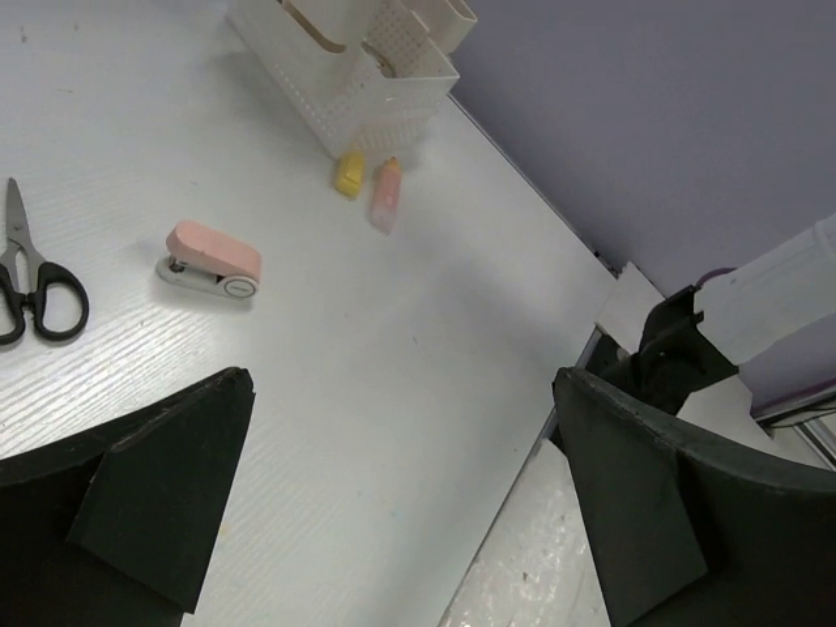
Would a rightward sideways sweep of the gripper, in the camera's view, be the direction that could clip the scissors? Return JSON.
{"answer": "no"}

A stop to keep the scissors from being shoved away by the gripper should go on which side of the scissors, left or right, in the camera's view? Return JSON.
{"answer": "left"}

